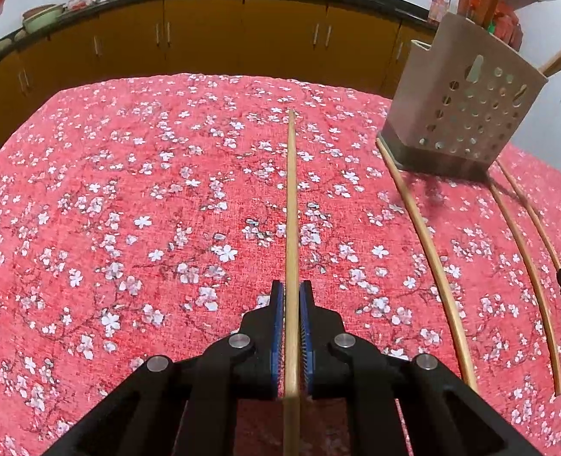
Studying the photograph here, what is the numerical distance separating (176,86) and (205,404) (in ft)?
1.047

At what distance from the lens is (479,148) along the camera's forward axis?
194mm

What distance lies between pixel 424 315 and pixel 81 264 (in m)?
0.201

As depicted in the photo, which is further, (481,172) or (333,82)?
(333,82)

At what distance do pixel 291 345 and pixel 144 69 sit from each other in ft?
4.816

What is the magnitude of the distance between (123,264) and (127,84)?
0.913 feet

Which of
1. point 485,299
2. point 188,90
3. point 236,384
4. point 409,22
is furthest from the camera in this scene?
point 409,22

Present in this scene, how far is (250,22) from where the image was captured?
0.939m

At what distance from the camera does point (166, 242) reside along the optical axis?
14.1 centimetres

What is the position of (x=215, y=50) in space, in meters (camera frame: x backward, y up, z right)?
(-1.036, 0.847, -0.321)

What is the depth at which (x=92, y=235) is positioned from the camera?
0.445 feet

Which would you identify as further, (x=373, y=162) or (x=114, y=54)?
(x=114, y=54)

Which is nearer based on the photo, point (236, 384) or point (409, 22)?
point (236, 384)

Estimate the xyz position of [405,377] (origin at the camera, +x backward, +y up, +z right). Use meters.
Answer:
(-0.062, -0.044, 0.036)

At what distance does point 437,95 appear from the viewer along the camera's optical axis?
15.5 cm

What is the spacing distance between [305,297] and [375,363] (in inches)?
1.74

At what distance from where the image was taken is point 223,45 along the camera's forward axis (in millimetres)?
1023

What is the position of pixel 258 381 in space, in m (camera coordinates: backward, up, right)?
(-0.062, -0.040, -0.006)

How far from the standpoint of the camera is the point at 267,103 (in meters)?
0.255

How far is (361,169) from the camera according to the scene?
20.3 centimetres

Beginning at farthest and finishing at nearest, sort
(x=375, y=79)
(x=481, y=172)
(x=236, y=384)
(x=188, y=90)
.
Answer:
(x=375, y=79) → (x=188, y=90) → (x=481, y=172) → (x=236, y=384)

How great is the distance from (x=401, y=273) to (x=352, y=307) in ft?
0.135

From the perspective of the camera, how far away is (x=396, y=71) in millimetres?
1133
